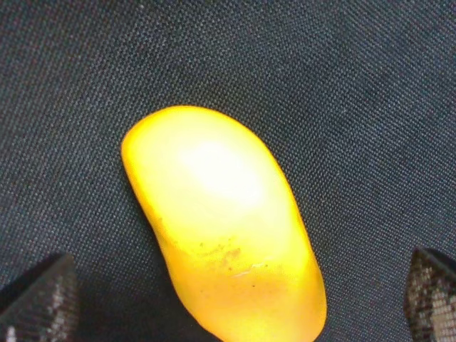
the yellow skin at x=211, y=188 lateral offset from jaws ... 8 mm to the left
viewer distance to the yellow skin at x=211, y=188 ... 154 mm
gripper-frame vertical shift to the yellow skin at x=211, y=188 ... 9 mm up
